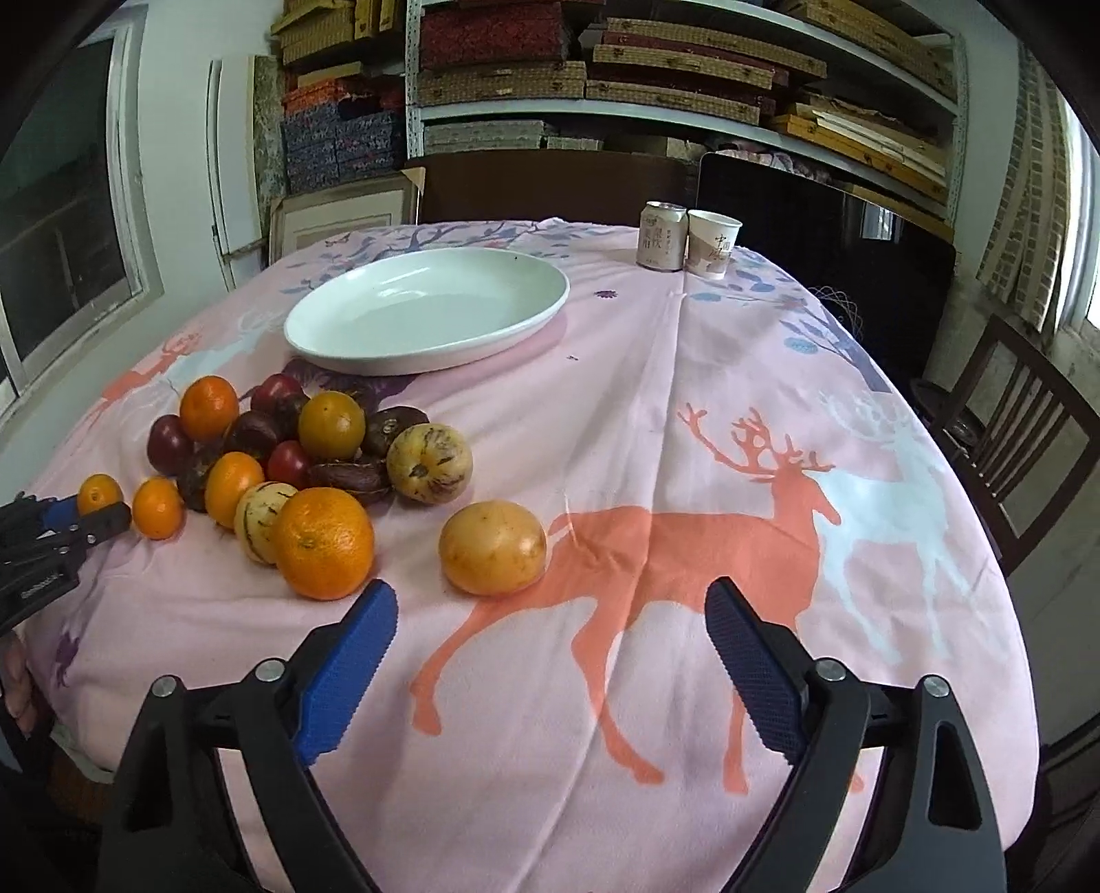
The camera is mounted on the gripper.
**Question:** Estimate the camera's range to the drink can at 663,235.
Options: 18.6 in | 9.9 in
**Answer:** 18.6 in

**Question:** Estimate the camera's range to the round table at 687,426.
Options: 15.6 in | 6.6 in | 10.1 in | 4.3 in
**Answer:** 10.1 in

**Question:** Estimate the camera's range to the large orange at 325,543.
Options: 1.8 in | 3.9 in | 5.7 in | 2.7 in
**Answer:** 5.7 in

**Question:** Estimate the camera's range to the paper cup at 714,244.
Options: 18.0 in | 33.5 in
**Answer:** 18.0 in

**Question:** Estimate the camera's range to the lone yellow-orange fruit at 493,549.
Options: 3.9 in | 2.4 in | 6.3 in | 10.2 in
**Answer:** 6.3 in

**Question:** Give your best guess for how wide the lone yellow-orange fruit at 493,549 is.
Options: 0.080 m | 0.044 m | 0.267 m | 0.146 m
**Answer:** 0.044 m

